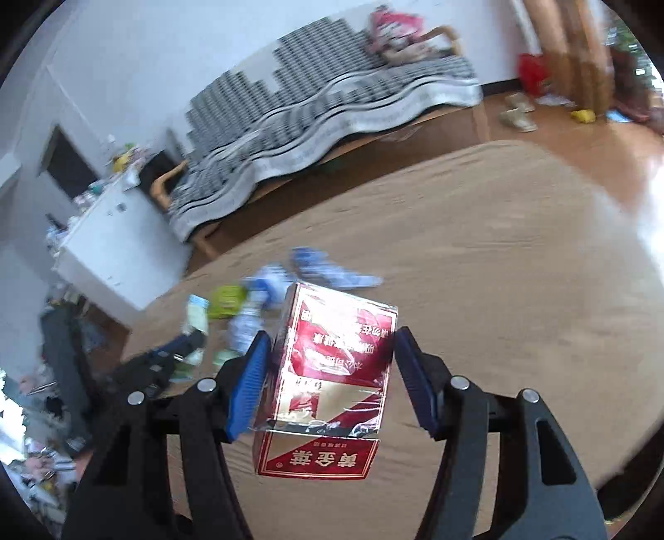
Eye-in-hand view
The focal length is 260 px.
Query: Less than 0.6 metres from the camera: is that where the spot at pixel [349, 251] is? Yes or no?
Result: yes
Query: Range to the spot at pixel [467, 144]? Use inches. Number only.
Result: 43.3
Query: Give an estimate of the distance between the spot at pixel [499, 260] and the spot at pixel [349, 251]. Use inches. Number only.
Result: 8.2
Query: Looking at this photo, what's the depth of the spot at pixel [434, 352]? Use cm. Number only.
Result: 23.4
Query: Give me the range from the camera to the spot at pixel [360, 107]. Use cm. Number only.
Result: 83.3
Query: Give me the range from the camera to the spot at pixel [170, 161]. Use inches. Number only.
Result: 57.7
